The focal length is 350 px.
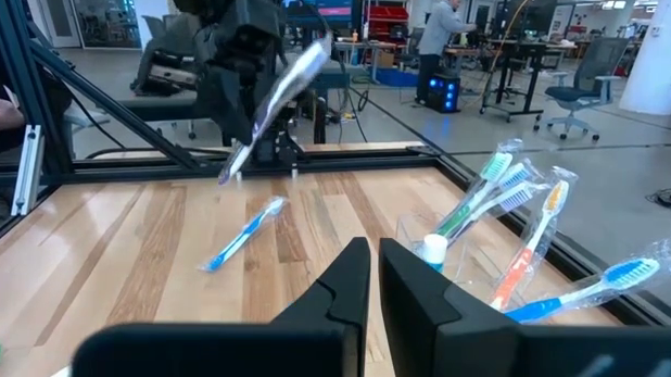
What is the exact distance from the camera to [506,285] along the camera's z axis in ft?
0.984

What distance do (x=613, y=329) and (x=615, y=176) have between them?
155.29 inches

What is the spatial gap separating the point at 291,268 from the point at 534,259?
27.1cm

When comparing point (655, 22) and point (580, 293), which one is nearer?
point (580, 293)

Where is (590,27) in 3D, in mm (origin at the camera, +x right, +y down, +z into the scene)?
(3556, -2243, 4858)

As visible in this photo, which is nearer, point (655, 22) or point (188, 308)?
point (188, 308)

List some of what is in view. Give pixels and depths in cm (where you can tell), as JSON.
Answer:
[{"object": "clear wrapper", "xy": [277, 95]}, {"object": "blue toothbrush", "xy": [244, 236], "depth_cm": 49.1}]

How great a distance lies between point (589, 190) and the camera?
2.806 metres

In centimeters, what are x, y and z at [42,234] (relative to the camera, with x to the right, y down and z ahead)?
(-40.4, 6.3, 48.6)

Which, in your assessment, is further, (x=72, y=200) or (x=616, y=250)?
(x=616, y=250)

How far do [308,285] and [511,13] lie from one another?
5.154 metres

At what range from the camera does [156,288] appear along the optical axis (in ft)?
1.314

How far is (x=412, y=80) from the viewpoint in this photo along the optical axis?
5.532m

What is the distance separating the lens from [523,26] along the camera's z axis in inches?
172.61

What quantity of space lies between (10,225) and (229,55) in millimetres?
420

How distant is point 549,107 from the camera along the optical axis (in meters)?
4.983

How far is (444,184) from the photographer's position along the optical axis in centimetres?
69.6

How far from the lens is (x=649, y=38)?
474.4cm
